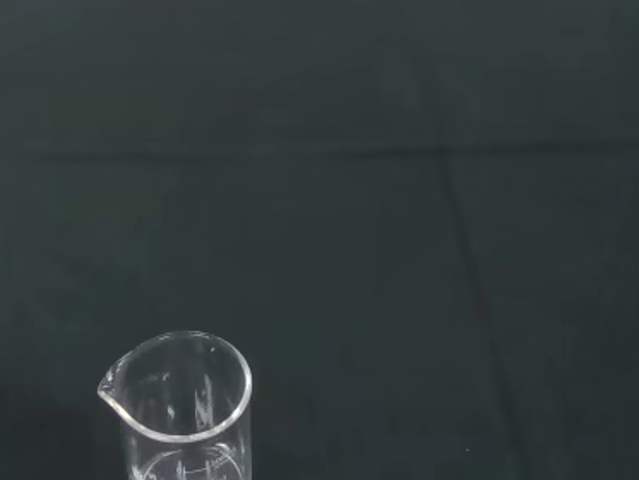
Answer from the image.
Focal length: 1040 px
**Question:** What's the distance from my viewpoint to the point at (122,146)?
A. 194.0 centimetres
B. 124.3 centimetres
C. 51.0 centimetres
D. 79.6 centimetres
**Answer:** D.

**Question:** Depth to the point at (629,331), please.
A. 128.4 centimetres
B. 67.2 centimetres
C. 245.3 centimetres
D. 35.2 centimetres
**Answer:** B.

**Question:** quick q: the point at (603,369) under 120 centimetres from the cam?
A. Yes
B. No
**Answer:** A.

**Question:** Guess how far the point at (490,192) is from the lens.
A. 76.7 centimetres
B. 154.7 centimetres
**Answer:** A.

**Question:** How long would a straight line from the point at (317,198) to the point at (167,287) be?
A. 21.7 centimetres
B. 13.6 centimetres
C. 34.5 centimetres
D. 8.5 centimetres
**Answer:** B.

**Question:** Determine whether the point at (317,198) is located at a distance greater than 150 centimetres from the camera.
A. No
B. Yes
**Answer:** A.

